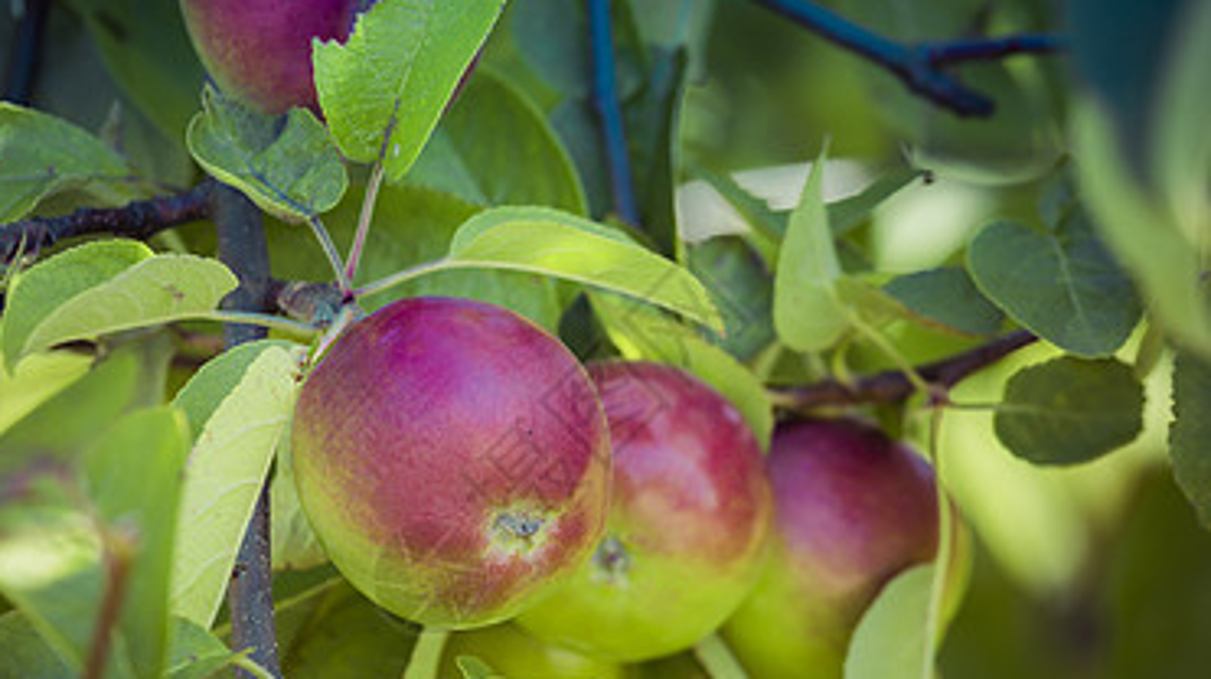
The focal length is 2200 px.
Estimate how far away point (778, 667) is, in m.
0.568
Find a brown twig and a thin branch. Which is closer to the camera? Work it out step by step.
Brown twig: at (899, 380), depth: about 58.3 cm
Thin branch: at (256, 533), depth: about 45.8 cm
Depths: 45.8 < 58.3
Closer to the camera: thin branch
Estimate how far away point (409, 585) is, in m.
0.443
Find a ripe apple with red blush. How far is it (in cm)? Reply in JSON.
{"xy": [452, 458], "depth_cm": 43.3}
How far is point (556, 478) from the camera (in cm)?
44.0
